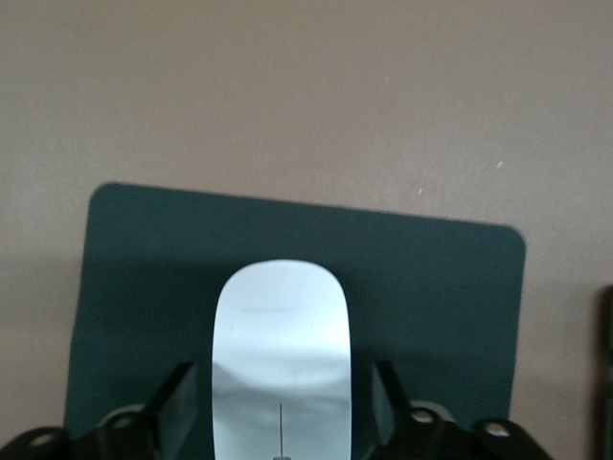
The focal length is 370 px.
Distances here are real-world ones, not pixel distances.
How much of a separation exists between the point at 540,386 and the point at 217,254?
6.32 inches

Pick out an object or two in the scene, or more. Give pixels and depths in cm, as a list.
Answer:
- square black mat (431,288): 17.0 cm
- white mouse (280,346): 15.1 cm

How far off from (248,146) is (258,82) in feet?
0.10

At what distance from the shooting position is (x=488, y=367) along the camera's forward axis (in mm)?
170

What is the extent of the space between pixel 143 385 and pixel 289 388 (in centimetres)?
7.3

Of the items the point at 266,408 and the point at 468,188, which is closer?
the point at 266,408

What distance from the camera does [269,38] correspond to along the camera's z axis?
16.9 cm

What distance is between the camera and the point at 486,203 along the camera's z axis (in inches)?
6.65

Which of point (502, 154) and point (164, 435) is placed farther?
point (502, 154)

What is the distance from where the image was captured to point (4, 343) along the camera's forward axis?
0.17 metres

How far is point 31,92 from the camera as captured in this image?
6.73 inches

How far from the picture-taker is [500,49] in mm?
169

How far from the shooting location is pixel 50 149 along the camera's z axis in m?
0.17

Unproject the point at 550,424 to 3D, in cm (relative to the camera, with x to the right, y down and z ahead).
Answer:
(11.1, 8.7, 17.0)

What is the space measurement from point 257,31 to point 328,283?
119 millimetres

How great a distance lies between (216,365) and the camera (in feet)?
0.49

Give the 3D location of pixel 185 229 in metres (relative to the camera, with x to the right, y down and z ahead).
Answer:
(-0.057, -0.002, 0.171)
